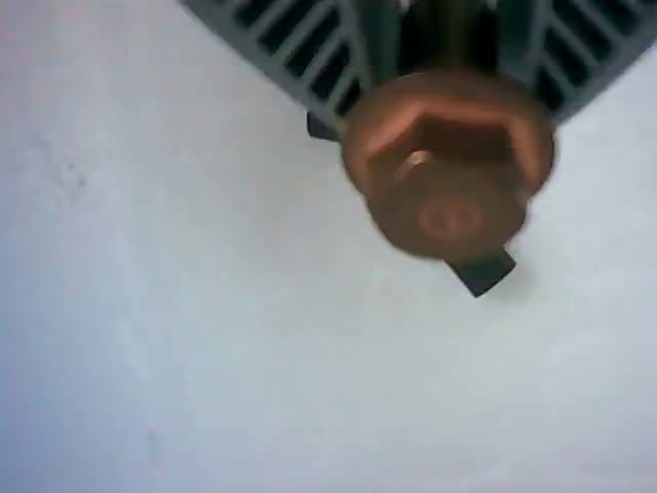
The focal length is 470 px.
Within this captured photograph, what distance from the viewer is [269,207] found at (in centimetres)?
33.0

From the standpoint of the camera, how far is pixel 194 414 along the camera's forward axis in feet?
0.986

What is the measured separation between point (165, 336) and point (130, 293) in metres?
0.036

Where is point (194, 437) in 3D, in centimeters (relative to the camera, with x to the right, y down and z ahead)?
(-7.8, 12.5, 29.9)

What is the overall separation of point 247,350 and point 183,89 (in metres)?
0.184

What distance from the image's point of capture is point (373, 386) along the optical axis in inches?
12.90

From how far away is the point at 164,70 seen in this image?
320mm

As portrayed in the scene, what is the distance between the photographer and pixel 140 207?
0.311 m

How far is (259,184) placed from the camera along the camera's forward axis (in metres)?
0.330

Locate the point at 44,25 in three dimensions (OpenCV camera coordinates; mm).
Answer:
(-176, -139, 300)

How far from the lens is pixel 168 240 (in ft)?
1.025

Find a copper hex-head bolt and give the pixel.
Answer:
[448,169]

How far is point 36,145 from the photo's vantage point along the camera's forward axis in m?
0.302

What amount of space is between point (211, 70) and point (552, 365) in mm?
334

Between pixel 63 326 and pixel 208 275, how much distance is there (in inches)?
3.65
